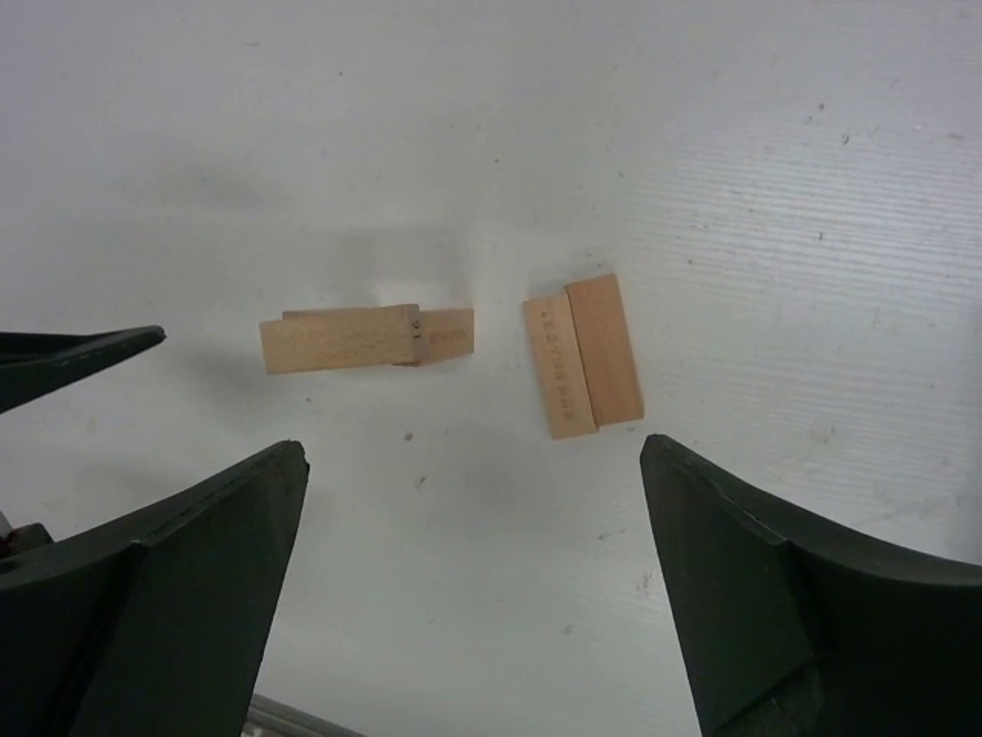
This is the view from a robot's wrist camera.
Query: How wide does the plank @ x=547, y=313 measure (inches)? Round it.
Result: The plank @ x=547, y=313: about 1 inch.
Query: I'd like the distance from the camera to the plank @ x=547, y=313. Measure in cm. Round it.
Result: Roughly 31 centimeters from the viewpoint.
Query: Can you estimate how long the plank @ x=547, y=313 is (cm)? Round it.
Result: around 7 centimeters
